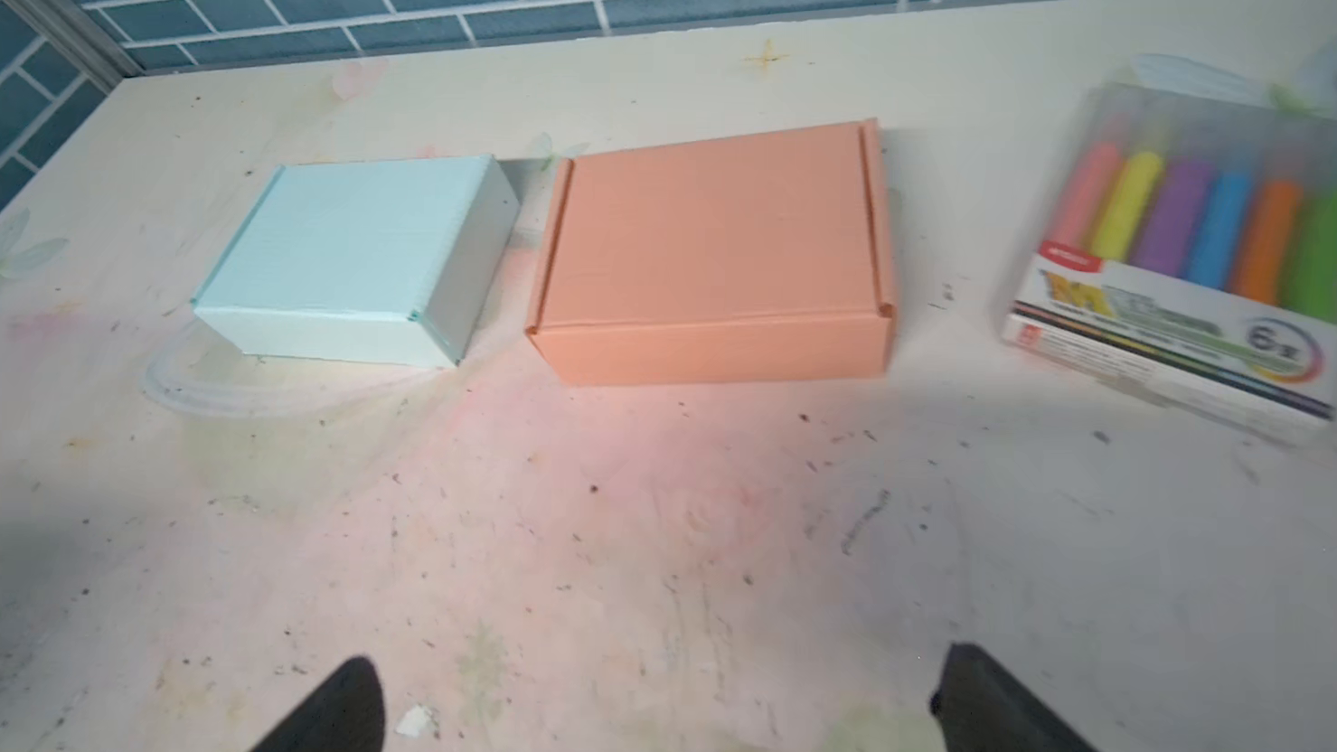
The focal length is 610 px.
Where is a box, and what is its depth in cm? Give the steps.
Location: (713, 271)
Edge pixels: (536, 283), (891, 246)
Apparent size = √((891 - 536)² + (283 - 246)²) = 357 px
True size ≈ 15.4 cm
Depth = focal length × true size / apparent size = 610 × 15.4 / 357 = 26.3 cm
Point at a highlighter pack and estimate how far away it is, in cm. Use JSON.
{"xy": [1190, 275], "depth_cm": 23.4}
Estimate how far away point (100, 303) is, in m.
0.435
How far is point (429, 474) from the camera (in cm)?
29.4
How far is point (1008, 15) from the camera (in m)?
0.355
